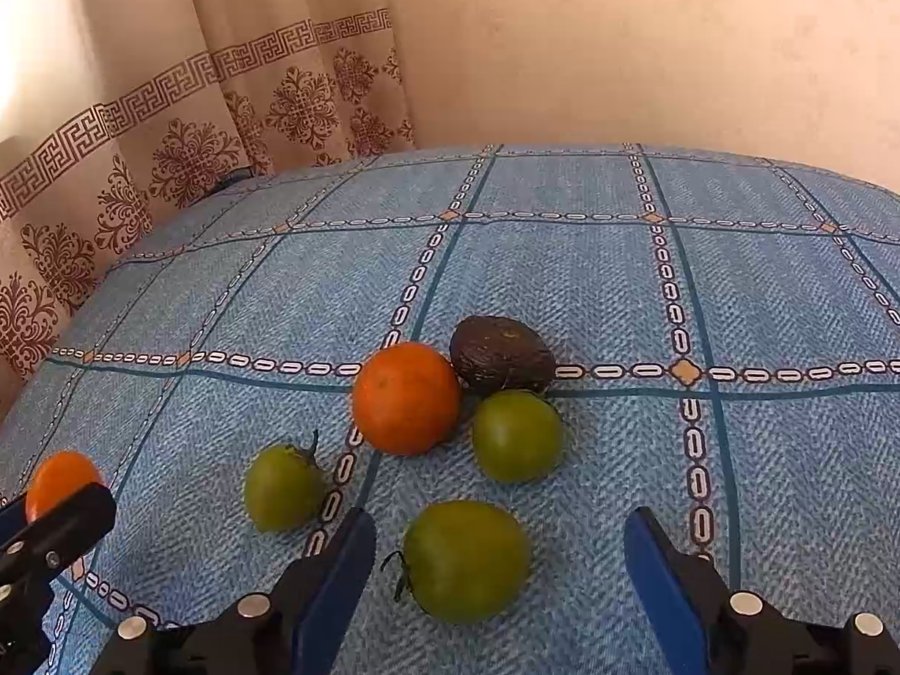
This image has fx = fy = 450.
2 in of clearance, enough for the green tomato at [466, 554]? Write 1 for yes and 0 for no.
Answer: 1
